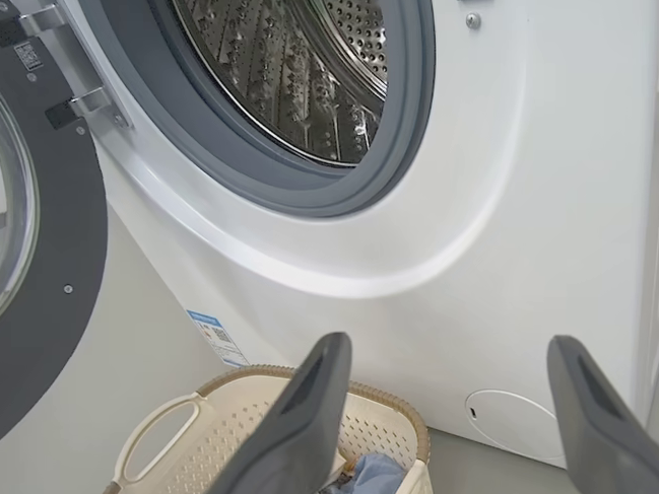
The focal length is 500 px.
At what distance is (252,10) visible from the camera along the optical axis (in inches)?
21.77

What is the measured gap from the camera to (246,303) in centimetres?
58.0

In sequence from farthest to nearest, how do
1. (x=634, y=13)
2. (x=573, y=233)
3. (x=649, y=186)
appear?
(x=573, y=233) → (x=649, y=186) → (x=634, y=13)

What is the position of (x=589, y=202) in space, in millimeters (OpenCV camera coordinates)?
(141, -25, 250)

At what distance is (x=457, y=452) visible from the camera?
0.507 m

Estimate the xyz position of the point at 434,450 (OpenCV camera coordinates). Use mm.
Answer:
(113, 223, 521)

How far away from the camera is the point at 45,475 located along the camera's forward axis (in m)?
0.716

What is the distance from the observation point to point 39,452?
2.469ft

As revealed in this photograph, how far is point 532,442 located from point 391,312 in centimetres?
17.9

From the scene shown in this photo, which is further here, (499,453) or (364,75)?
(364,75)

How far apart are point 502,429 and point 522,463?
66 mm

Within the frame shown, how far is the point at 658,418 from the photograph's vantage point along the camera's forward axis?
0.442 meters

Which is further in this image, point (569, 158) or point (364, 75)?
point (364, 75)

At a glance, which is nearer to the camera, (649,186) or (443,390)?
(649,186)

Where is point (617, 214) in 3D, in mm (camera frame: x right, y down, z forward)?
(154, -18, 242)

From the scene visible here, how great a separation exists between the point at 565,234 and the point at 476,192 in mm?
64

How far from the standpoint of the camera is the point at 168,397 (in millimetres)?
753

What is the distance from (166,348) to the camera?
0.852m

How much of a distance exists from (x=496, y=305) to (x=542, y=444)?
6.69 inches

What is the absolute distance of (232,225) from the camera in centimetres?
52.1

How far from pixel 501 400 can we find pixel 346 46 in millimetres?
424

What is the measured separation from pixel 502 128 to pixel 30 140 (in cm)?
39.9

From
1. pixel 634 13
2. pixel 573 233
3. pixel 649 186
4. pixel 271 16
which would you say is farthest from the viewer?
pixel 271 16
